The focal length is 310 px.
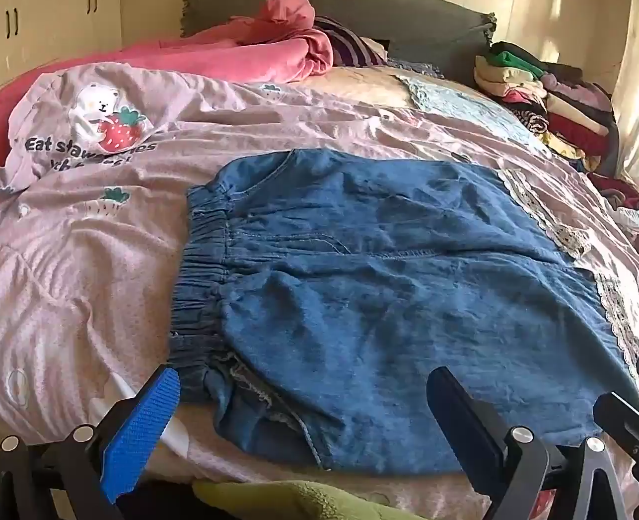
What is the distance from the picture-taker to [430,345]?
7.50 inches

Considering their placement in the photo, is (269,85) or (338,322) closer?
(338,322)

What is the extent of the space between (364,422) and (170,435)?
11.4 centimetres

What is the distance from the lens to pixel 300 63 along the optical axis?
842 mm

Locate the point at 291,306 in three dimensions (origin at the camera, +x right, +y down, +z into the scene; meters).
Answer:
(-0.017, 0.029, 0.185)

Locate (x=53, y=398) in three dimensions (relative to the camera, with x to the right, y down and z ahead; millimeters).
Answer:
(-193, 96, 140)

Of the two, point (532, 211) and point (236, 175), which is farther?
point (532, 211)

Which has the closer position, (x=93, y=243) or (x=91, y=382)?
(x=91, y=382)

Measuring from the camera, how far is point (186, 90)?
0.444 m

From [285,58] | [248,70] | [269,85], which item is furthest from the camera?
[285,58]

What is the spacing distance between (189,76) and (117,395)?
1.781 feet

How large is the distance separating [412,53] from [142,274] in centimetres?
211.0

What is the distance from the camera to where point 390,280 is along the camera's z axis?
22.4 centimetres

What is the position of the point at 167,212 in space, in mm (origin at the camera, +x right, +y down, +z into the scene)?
(-155, -51, 282)

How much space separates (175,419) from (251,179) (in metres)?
0.231

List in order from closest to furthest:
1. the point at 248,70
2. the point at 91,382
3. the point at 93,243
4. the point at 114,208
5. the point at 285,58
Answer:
the point at 91,382 → the point at 93,243 → the point at 114,208 → the point at 248,70 → the point at 285,58

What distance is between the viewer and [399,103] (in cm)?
76.1

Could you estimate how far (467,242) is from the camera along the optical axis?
266mm

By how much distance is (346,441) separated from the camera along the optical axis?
142 millimetres

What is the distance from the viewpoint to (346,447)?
14.0 centimetres

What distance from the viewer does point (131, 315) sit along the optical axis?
7.37 inches

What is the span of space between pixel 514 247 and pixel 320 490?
293 millimetres

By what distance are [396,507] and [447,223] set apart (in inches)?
9.72
